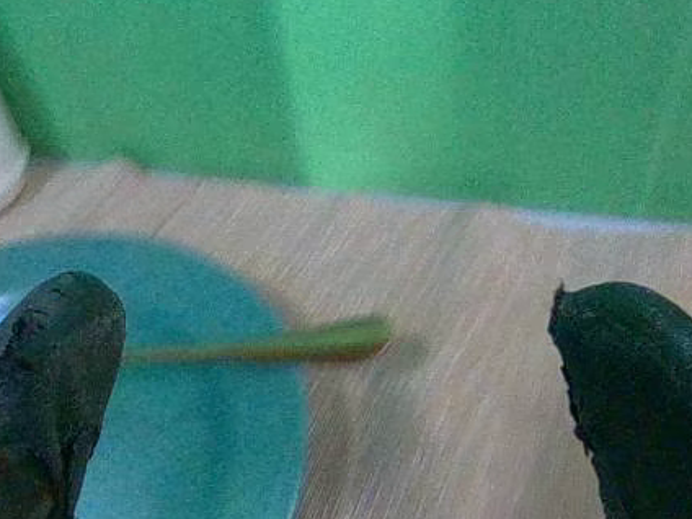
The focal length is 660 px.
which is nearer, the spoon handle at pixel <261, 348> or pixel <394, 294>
spoon handle at pixel <261, 348>

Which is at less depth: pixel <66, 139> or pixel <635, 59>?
pixel <635, 59>

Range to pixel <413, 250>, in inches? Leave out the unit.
11.0

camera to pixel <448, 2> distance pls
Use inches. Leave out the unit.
9.7

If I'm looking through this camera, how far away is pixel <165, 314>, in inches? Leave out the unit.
9.3

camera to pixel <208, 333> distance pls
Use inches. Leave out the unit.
9.0

